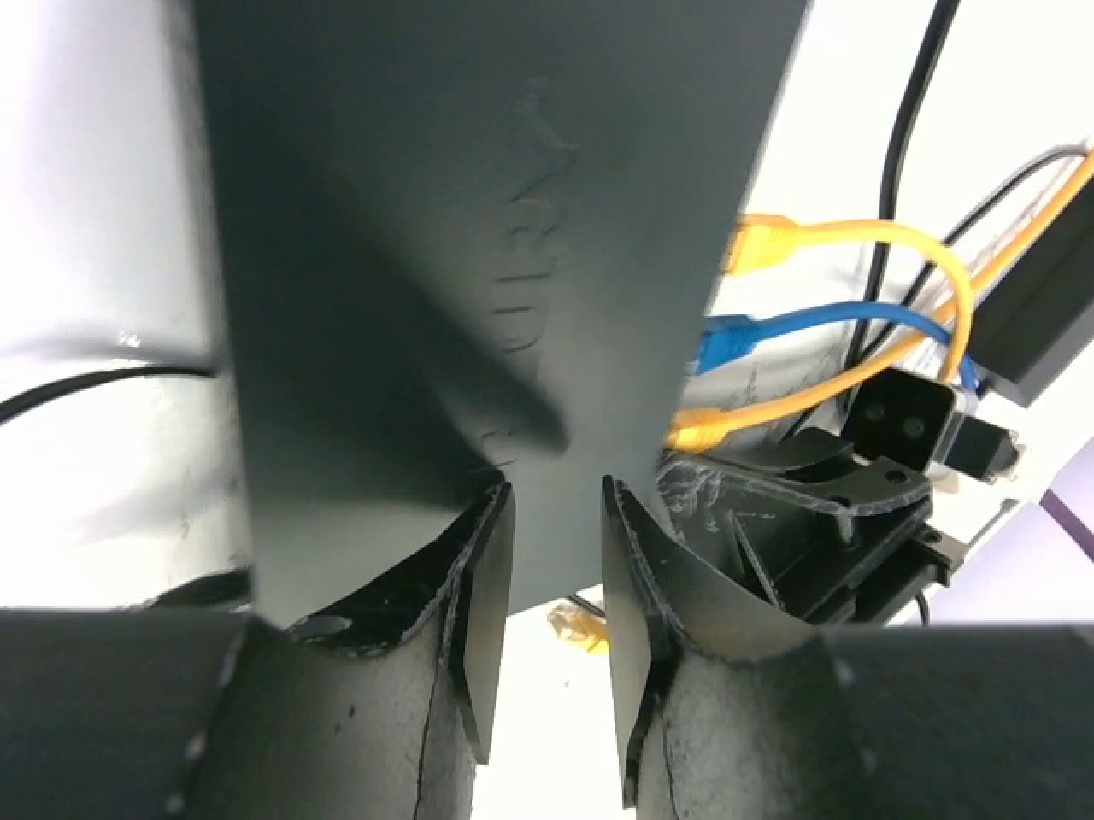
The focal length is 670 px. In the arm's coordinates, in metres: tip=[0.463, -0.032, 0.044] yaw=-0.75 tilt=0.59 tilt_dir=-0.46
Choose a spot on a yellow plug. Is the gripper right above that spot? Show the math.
Yellow plug: at (764, 240)
Where the gripper would land: (533, 477)
Error right in the picture ≈ 0.074 m
Error up in the picture ≈ 0.035 m
Picture right, in the arm's axes = (cos(yaw), sin(yaw)) = (cos(-0.75), sin(-0.75)) = (0.732, -0.682)
Picture up, in the arm's axes = (-sin(yaw), cos(yaw)) = (0.682, 0.732)
Move = error right * picture right + error up * picture up = 0.074 * (0.732, -0.682) + 0.035 * (0.682, 0.732) = (0.078, -0.025) m
Target = tip + move = (0.463, -0.032) + (0.078, -0.025) = (0.541, -0.057) m
Distance to move = sqrt(0.078^2 + (-0.025)^2) = 0.082 m
Lined up (within 0.02 m)? 0.082 >= 0.02, so no
